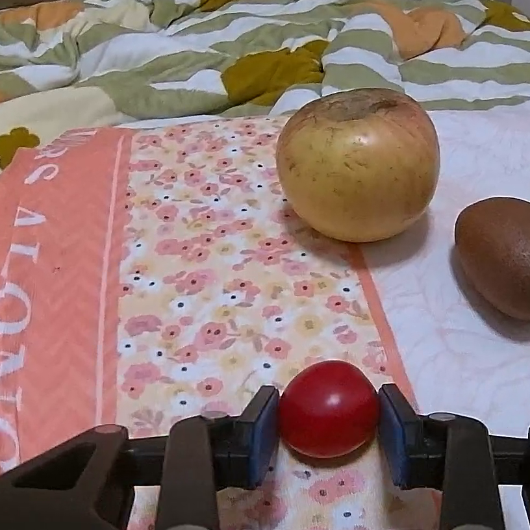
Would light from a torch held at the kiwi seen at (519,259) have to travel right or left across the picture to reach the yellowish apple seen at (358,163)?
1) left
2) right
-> 1
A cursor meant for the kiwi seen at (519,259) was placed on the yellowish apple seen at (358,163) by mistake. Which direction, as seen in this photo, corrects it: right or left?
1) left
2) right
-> 2
